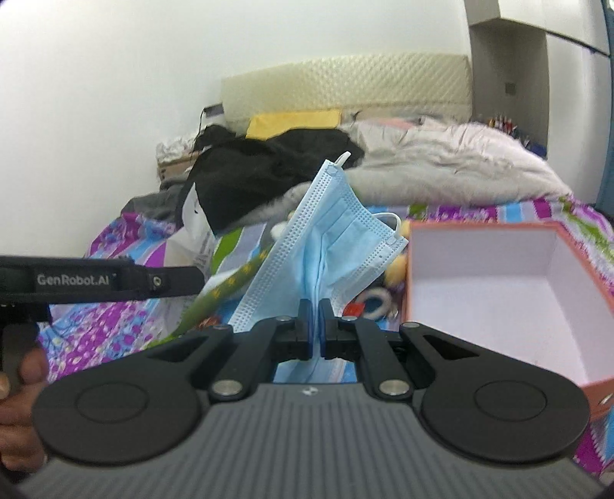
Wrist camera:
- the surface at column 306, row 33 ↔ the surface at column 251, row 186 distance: 62.5 inches
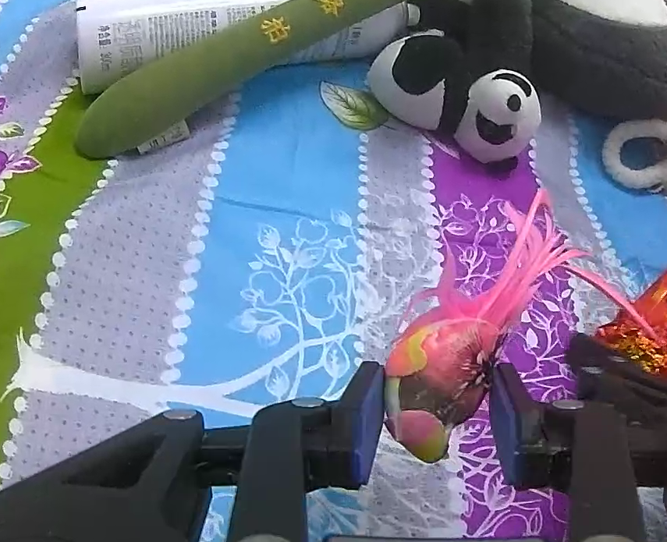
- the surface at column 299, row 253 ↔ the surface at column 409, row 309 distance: 2.3 inches
